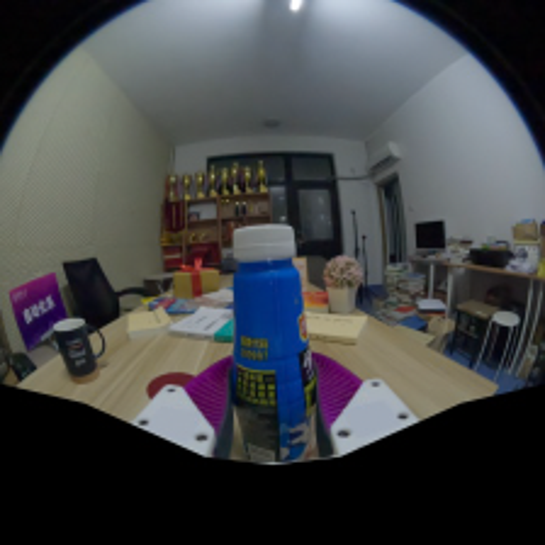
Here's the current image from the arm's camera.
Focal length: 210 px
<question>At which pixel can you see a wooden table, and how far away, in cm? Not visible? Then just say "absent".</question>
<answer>(135, 361), 33 cm</answer>
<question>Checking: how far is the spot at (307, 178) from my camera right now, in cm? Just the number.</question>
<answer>347</answer>
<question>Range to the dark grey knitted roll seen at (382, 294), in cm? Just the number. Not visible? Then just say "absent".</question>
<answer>absent</answer>
